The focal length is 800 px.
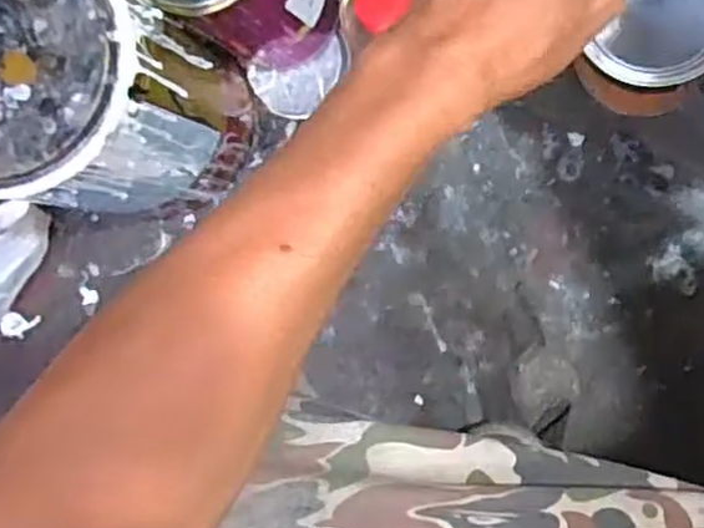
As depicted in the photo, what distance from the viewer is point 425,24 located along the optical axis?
290mm

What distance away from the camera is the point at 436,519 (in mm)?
327

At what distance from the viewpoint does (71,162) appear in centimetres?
51.2

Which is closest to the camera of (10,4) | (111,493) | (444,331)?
(111,493)

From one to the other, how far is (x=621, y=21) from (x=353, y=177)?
0.355 metres

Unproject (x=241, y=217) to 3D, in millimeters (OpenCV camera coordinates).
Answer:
(-35, -16, 280)

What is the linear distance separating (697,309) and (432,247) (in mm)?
217

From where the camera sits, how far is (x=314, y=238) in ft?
0.901

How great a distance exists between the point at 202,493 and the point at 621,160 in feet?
1.451

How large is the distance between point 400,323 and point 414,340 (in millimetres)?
18

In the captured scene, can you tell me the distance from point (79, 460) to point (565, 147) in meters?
0.463

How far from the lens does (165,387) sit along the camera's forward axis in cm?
26.7

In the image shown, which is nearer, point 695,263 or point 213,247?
point 213,247

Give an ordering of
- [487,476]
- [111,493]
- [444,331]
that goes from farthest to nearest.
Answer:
1. [444,331]
2. [487,476]
3. [111,493]

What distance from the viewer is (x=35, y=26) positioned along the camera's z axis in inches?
20.41

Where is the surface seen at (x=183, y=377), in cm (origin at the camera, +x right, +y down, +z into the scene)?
(-5.0, 3.5, 26.7)

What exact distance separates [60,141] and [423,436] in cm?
30.1

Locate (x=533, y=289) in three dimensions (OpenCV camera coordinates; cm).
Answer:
(14.9, 2.0, 63.8)

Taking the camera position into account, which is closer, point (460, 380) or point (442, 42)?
point (442, 42)

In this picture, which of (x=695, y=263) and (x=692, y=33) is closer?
(x=692, y=33)

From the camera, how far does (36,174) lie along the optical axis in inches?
20.49

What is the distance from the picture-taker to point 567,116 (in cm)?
61.3

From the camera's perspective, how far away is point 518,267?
64.0cm
